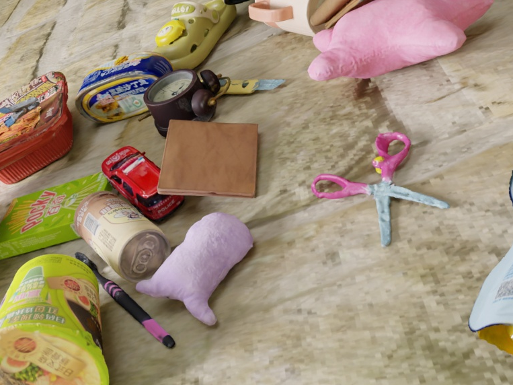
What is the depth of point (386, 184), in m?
0.535
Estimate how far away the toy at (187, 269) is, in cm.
55.1
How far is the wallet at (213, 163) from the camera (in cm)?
65.7
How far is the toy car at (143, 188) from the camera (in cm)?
68.5
